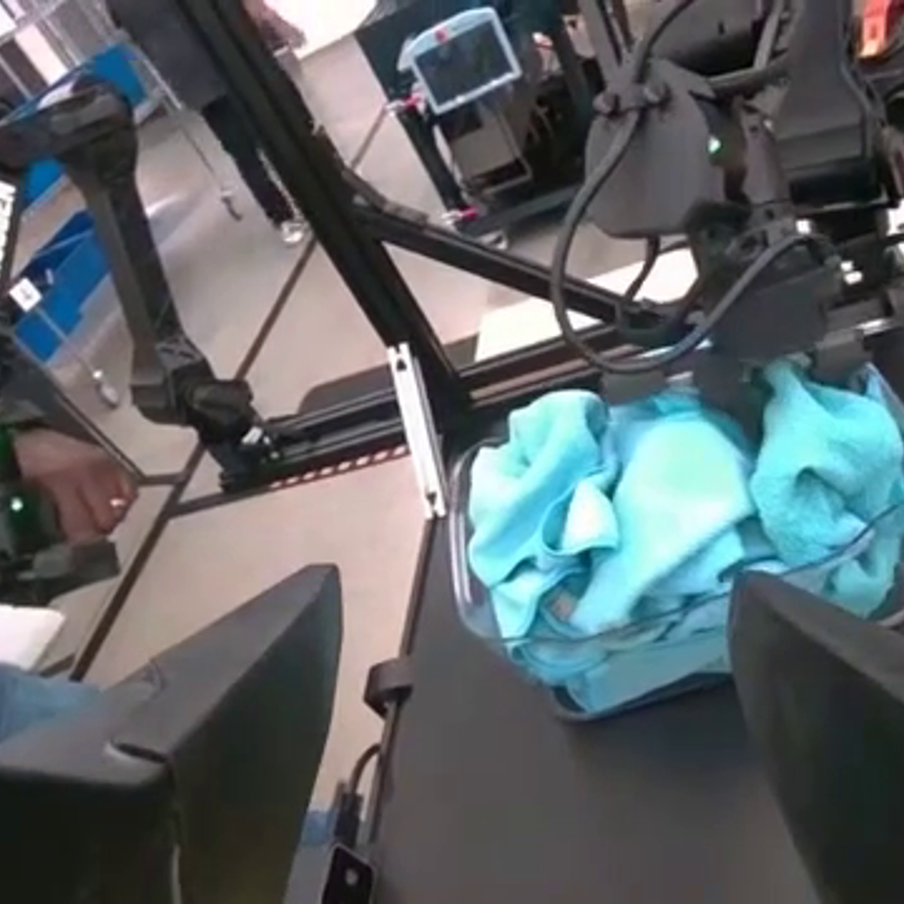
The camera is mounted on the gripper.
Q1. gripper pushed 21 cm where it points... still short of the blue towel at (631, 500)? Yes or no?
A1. yes

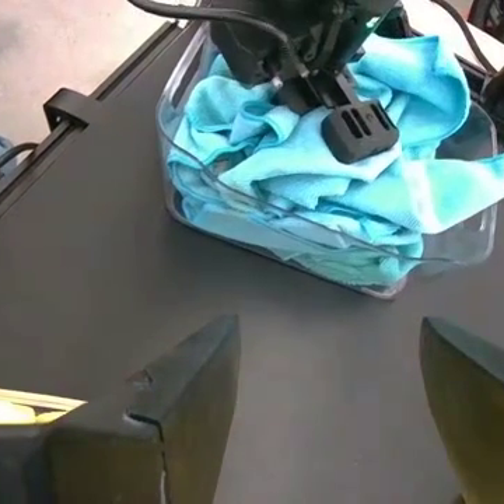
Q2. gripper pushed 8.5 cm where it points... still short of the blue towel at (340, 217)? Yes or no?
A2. yes

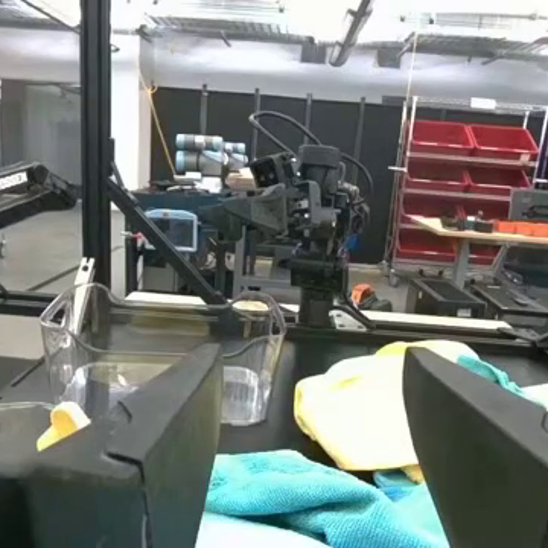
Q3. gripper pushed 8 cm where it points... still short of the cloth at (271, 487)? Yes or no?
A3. yes

